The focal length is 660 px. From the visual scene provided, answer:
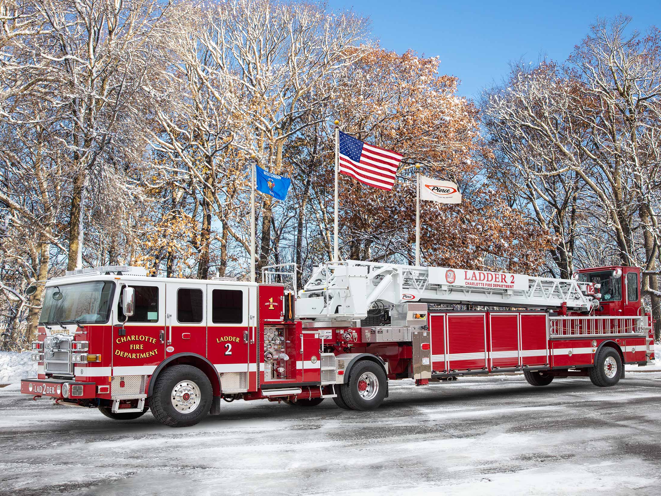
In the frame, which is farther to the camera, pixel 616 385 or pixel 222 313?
pixel 616 385

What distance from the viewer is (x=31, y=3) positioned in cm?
2213

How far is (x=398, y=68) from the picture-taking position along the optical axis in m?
30.5

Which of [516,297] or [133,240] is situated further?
[133,240]

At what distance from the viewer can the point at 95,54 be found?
74.5 feet

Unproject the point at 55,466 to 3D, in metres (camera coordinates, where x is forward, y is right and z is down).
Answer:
(7.72, -3.20, 2.54)

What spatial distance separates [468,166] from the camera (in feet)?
101

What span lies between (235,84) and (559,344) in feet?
60.8

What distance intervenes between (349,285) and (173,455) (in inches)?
214

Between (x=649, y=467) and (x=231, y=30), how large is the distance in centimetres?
2647

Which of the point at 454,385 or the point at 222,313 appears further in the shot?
the point at 454,385

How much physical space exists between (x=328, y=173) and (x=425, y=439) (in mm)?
22674

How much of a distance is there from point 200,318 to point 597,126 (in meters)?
27.9

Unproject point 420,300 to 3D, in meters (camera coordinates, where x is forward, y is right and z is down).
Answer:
(14.03, 1.89, 1.10)

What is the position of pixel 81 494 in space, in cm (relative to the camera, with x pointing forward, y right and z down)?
(647, -242, 240)

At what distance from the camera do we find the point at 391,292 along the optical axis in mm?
13638

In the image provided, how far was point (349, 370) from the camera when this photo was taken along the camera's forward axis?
12632mm

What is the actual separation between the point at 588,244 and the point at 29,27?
30.8m

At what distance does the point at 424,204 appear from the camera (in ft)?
96.5

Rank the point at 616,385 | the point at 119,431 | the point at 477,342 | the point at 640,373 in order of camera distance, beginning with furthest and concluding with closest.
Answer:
the point at 640,373 > the point at 616,385 > the point at 477,342 > the point at 119,431

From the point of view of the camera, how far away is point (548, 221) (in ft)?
115

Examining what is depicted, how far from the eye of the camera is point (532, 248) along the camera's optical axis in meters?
30.6

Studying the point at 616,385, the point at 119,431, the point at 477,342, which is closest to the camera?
the point at 119,431
